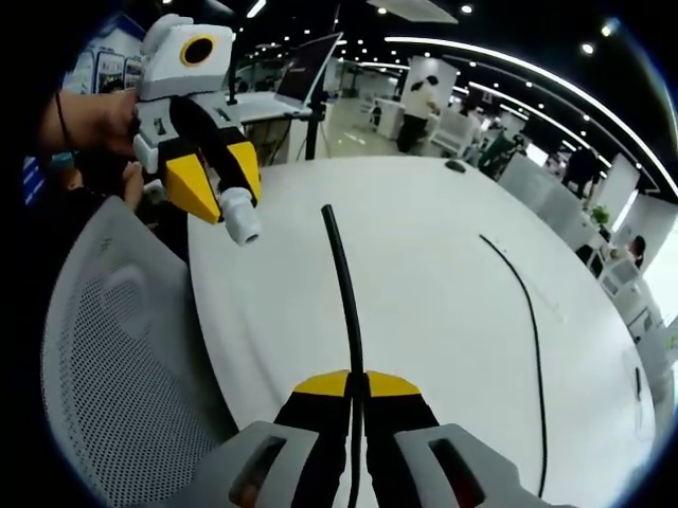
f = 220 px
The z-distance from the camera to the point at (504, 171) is 0.878m.
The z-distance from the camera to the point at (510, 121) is 3.510m.
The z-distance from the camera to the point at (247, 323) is 0.238m.
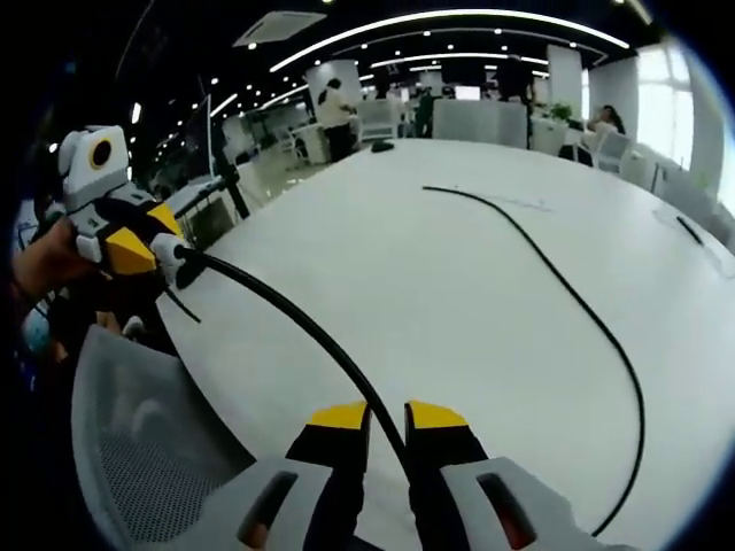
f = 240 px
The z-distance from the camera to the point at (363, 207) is 0.498m.
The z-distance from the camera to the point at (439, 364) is 0.222m.
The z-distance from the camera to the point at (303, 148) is 3.926m.
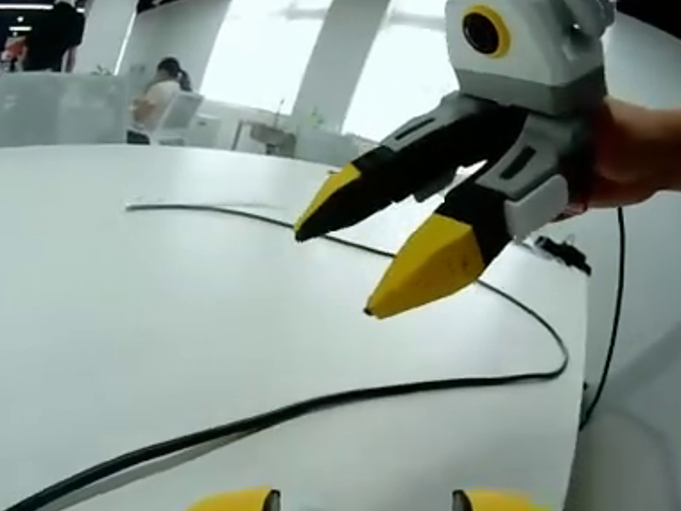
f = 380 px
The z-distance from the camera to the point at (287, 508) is 0.150m.
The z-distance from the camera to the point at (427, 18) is 2.755m.
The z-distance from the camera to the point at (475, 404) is 0.283m.
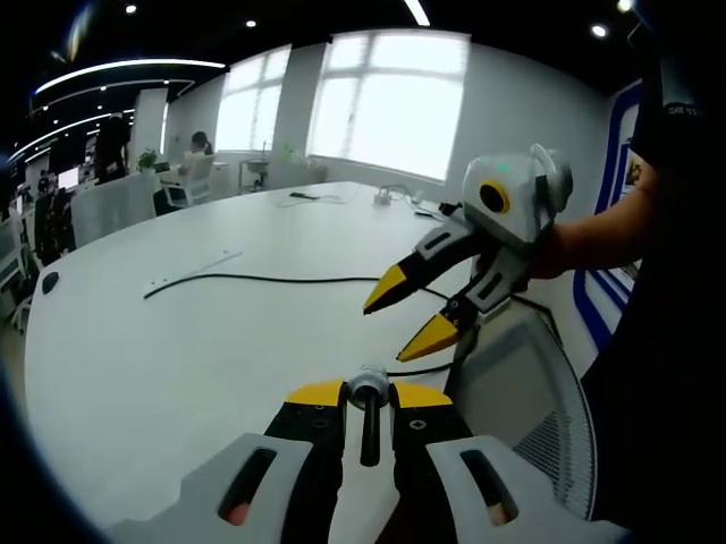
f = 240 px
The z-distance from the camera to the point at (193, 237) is 0.628m.
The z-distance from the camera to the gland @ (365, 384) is 0.108m.
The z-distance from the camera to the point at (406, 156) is 2.312m.
